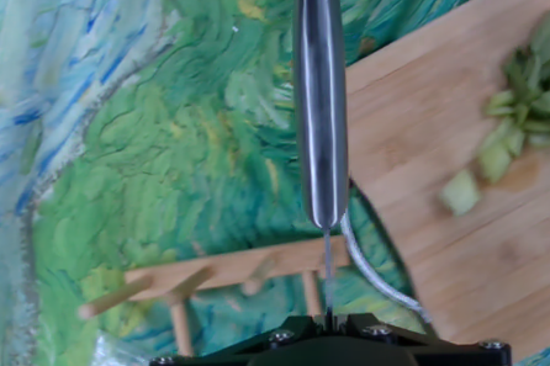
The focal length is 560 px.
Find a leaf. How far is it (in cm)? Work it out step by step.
Position in the image: (460, 195)
Edge pixels: (447, 207), (474, 180)
Size in the image = sqrt((474 - 447)^2 + (207 - 180)^2) = 38 px
Real size: about 2.6 cm
Depth = focal length * real size / size in the image = 560 * 2.6 / 38 = 38.3 cm
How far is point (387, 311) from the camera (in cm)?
39.6
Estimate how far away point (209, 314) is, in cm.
40.5
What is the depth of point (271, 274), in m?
0.390
